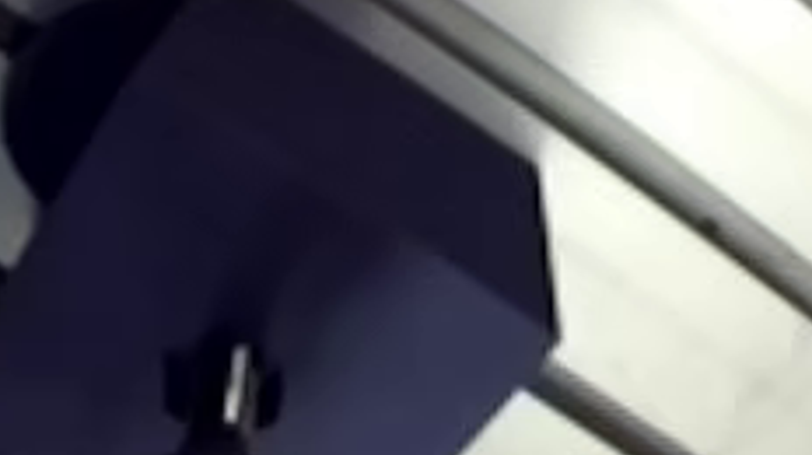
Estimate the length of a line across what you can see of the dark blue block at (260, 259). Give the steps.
Physical size ~ 7.7 cm
Opposite edges: (47, 209), (554, 328)
Size in pixels = sqrt((554 - 47)**2 + (328 - 209)**2) = 521 px
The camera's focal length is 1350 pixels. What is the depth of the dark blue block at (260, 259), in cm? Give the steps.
Depth = focal length * physical size / size in pixels = 1350 * 7.7 / 521 = 20.0 cm
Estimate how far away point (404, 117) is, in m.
0.230
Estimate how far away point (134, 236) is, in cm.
19.1
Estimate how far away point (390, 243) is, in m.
0.192
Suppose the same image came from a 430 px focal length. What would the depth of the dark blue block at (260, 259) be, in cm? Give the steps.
Depth = focal length * physical size / size in pixels = 430 * 7.7 / 521 = 6.4 cm
